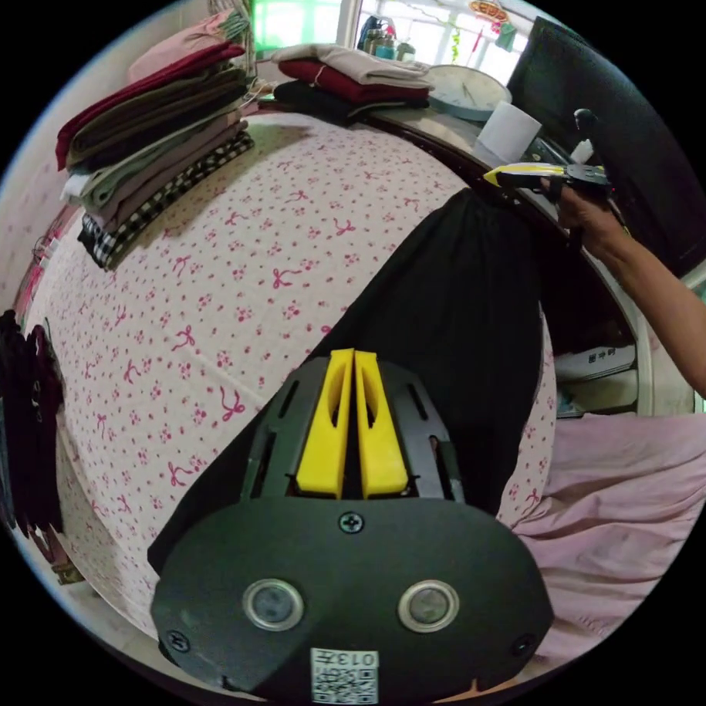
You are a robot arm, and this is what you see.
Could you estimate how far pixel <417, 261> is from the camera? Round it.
Around 11 in.
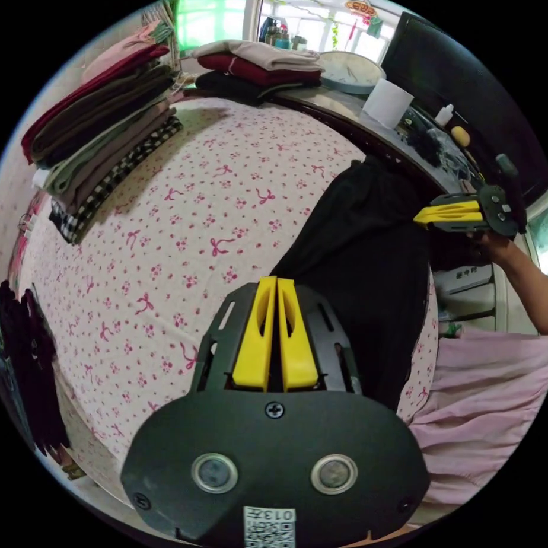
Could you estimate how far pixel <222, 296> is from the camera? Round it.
Around 9 in.
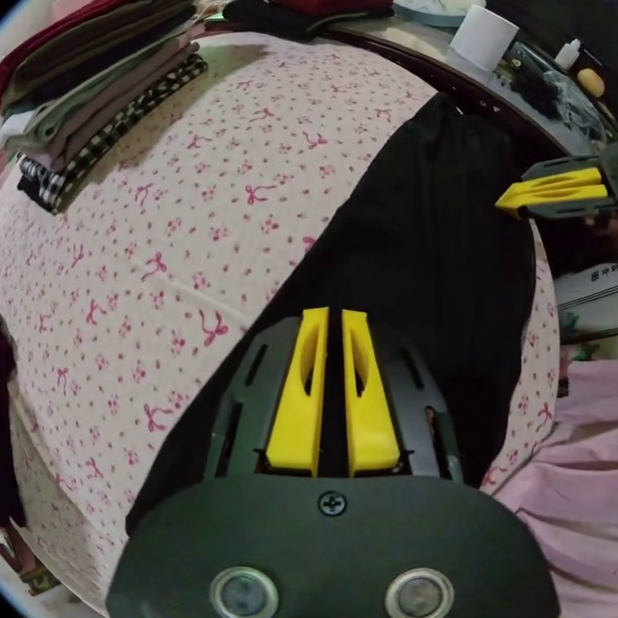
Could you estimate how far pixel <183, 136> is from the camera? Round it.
Around 12 in.
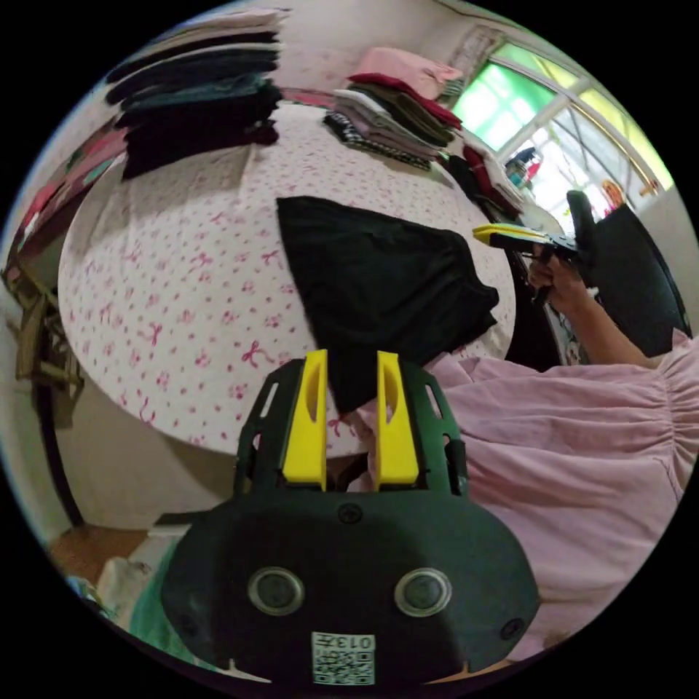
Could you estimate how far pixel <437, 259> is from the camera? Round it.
Around 15 in.
